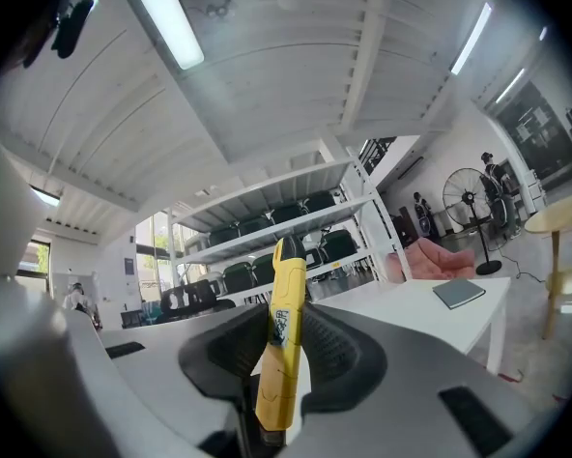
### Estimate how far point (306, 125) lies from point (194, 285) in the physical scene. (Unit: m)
Approximately 2.54 m.

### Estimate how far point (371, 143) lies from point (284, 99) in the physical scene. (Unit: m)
Approximately 4.65 m.

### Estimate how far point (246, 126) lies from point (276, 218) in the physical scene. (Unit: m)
Approximately 1.47 m.

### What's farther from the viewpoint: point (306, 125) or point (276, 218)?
Point (306, 125) is further.

